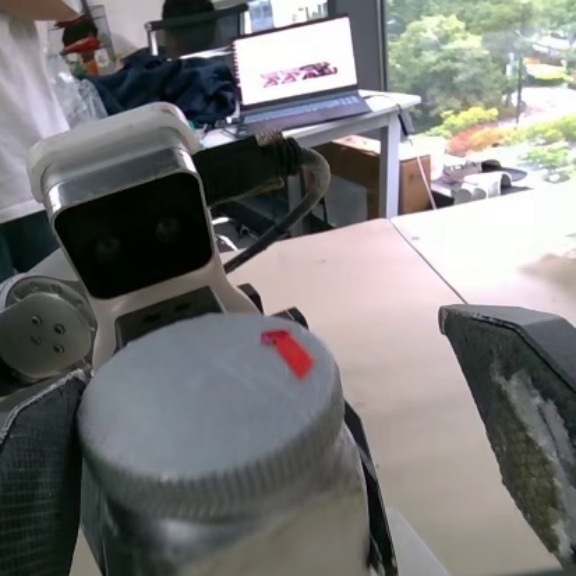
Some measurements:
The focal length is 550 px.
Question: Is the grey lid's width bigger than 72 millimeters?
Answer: no

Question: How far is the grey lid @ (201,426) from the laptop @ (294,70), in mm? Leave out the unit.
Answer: 1578

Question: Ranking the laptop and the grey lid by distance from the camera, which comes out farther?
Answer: laptop

